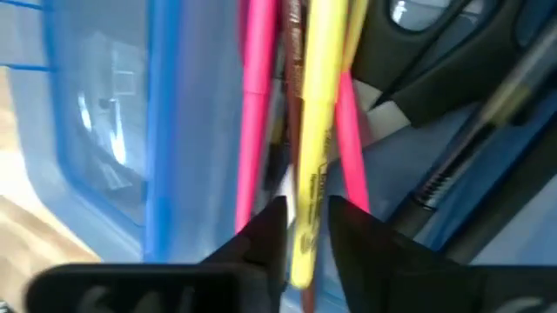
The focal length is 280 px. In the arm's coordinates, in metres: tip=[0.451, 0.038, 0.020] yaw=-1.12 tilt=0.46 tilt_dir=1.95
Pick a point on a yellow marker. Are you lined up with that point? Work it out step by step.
Yellow marker: pixel (315, 130)
Going straight down, the gripper lands at: (307, 205)
Error right in the picture ~ 0.005 m
Error up in the picture ~ 0.033 m
Picture right, in the arm's axes = (cos(yaw), sin(yaw)) = (cos(-1.12), sin(-1.12)) = (0.436, -0.900)
Picture up, in the arm's axes = (-sin(yaw), cos(yaw)) = (0.900, 0.436)
Move = error right * picture right + error up * picture up = 0.005 * (0.436, -0.900) + 0.033 * (0.900, 0.436) = (0.032, 0.010) m
Goal = tip + move = (0.451, 0.038) + (0.032, 0.010) = (0.483, 0.048) m
Distance to move = sqrt(0.032**2 + 0.010**2) = 0.034 m
Lined up (within 0.02 m)? 0.034 >= 0.02, so no
